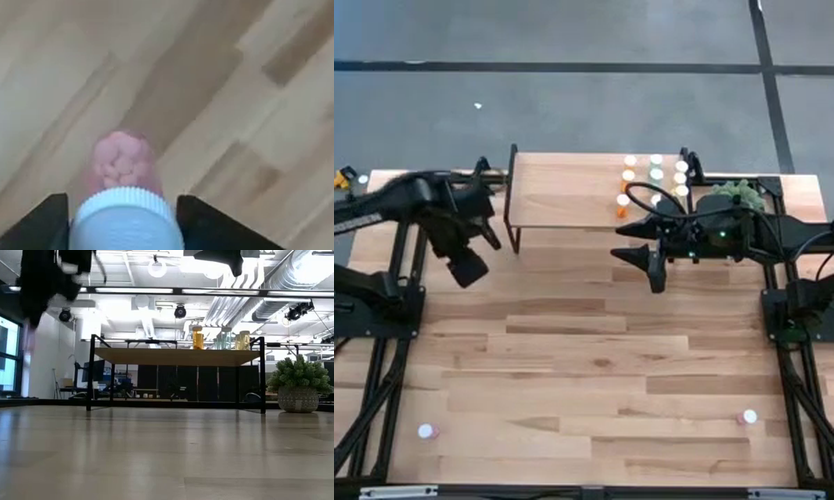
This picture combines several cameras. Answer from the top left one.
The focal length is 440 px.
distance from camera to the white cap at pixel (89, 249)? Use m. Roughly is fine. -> Roughly 0.10 m
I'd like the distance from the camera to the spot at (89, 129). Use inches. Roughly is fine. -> Roughly 11 in
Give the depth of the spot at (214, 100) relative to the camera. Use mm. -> Roughly 286 mm
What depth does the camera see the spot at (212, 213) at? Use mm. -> Roughly 95 mm
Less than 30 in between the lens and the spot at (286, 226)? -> Yep
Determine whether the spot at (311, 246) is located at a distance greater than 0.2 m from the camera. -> Yep
